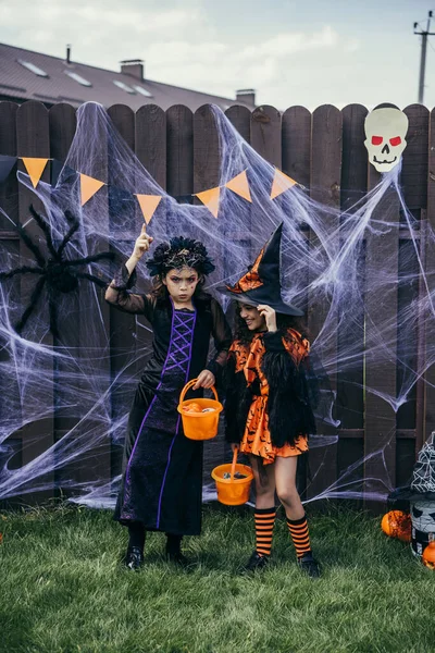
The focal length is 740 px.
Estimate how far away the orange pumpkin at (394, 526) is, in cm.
410.5
